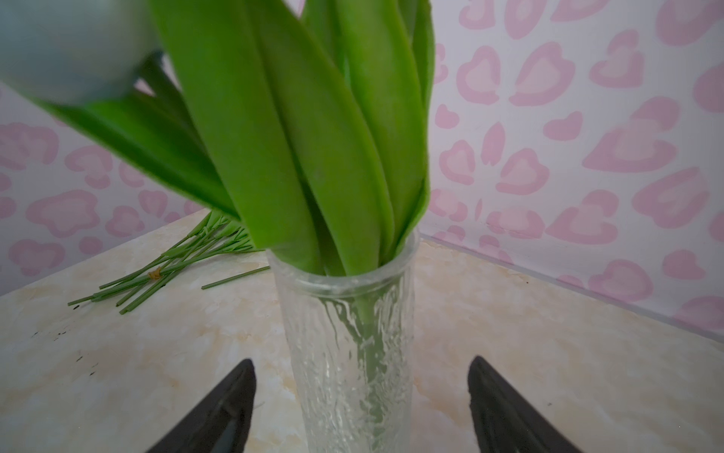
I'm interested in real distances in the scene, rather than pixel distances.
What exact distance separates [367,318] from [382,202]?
4.6 cm

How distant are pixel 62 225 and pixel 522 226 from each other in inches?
31.57

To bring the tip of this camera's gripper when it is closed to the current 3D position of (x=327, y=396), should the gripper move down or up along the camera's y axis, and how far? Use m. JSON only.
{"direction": "down", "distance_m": 0.026}

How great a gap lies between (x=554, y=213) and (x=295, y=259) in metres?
0.392

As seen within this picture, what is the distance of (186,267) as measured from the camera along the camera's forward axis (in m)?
0.413

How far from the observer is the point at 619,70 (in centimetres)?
26.3

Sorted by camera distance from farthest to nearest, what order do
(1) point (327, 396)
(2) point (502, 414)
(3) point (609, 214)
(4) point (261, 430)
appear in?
(3) point (609, 214) → (4) point (261, 430) → (1) point (327, 396) → (2) point (502, 414)

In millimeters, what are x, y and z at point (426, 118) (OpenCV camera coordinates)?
(20, -30, 74)

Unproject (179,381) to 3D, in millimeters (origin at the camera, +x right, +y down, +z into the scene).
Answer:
(-189, 150, 263)

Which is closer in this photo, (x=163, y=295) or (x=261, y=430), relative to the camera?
(x=261, y=430)

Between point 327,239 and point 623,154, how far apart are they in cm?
37.9

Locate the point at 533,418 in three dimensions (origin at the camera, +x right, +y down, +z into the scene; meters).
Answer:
(0.045, 0.046, 0.065)

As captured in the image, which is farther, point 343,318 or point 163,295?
point 163,295

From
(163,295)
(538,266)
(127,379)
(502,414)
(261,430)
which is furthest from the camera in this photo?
(538,266)

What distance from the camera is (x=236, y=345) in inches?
11.58

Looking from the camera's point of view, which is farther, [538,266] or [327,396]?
[538,266]

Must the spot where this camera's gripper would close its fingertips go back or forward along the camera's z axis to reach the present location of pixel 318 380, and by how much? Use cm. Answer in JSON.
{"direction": "forward", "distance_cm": 2.5}

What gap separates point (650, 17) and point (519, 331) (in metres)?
0.317

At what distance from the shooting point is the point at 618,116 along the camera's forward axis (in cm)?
27.6

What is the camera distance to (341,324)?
9.8 cm

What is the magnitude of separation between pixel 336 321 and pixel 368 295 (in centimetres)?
1.7

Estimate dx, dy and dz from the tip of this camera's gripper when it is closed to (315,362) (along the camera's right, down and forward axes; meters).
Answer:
(-0.019, 0.006, 0.020)

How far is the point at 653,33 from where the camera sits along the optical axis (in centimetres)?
24.2

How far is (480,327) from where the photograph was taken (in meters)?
0.300

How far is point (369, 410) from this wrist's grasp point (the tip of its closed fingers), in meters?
0.050

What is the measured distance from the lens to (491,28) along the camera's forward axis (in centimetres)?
31.0

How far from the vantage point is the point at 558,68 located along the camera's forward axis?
0.949 feet
